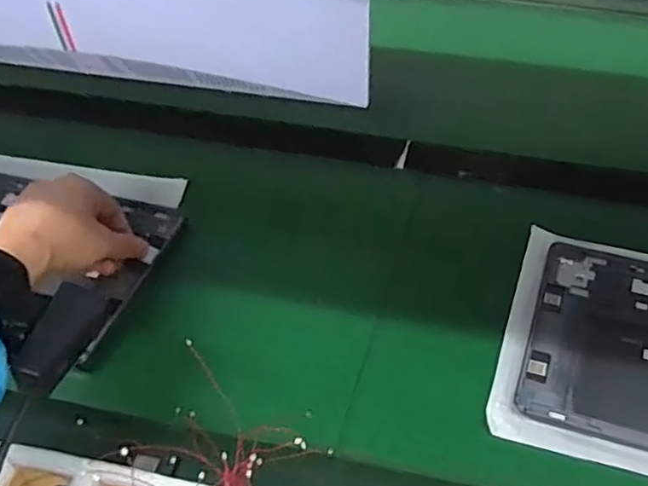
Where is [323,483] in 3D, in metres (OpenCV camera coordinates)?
(0.002, 0.159, 0.411)

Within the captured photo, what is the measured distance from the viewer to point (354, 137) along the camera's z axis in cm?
64.0

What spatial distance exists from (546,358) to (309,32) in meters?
0.320

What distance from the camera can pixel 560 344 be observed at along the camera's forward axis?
46.0cm

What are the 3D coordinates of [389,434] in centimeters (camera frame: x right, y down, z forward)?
(4.9, 13.9, 44.6)

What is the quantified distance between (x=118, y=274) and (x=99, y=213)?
6.5 cm

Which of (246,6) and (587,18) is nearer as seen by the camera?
(246,6)

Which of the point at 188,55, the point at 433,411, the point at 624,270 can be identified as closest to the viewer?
the point at 433,411

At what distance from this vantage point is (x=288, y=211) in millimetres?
605

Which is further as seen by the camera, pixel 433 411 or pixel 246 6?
pixel 246 6

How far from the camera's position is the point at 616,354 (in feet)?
1.479

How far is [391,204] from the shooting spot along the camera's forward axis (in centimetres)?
59.7

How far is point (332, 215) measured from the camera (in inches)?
23.56

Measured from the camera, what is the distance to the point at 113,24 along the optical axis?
0.552 m

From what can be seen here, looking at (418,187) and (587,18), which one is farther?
(587,18)

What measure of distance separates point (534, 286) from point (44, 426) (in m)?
0.372

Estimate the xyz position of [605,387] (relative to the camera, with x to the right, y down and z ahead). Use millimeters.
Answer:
(209, 107, 434)

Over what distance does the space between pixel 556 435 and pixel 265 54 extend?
38.0 centimetres

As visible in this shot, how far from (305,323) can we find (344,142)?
212 millimetres

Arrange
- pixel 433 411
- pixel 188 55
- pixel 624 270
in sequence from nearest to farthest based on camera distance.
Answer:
pixel 433 411
pixel 624 270
pixel 188 55

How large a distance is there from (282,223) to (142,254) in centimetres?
12.1

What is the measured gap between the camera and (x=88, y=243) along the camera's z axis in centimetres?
48.8

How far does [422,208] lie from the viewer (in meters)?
0.585
